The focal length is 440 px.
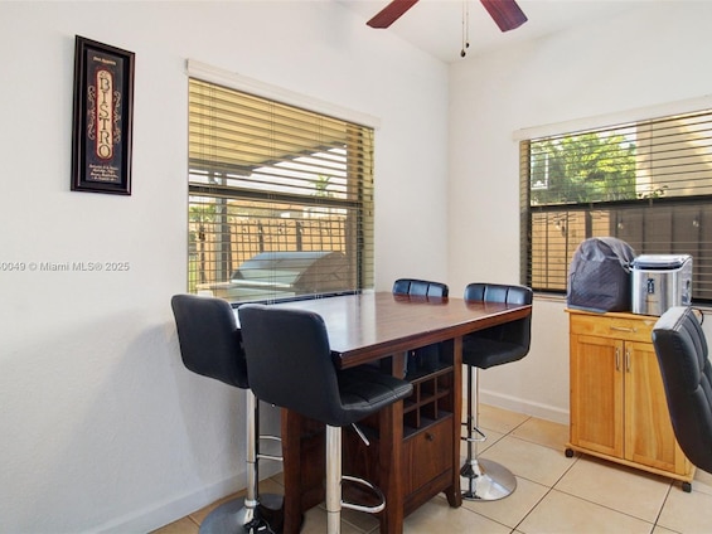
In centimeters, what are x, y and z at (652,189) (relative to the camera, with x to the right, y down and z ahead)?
(193, -50, 282)

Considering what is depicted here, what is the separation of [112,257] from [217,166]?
687mm

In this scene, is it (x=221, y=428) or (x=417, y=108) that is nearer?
(x=221, y=428)

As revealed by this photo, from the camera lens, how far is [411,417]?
195cm

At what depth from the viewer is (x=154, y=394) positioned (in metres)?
2.05

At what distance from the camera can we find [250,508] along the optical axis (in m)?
1.99

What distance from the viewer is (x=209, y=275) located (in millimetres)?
2280

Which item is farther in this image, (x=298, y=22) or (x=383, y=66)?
(x=383, y=66)

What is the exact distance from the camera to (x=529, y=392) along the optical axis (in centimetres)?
334

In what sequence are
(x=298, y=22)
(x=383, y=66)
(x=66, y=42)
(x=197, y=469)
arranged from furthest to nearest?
(x=383, y=66), (x=298, y=22), (x=197, y=469), (x=66, y=42)

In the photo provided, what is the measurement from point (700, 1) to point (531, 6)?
0.95 m

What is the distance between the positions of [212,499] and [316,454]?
1.98 ft

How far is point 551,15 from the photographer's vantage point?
294 centimetres

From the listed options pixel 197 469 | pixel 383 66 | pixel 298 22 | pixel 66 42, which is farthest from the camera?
pixel 383 66

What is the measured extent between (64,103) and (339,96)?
5.16 feet

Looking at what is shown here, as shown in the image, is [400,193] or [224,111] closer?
[224,111]

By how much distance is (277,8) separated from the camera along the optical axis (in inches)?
97.7

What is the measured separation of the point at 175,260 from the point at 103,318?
1.29 feet

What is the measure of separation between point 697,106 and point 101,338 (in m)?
3.43

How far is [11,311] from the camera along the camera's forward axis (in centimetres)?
168

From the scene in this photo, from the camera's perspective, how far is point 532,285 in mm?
3403

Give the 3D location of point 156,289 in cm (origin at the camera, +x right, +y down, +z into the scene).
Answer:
(-91, 10, 206)

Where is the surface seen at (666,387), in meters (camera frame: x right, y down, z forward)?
(1.03, 0.40, 1.44)
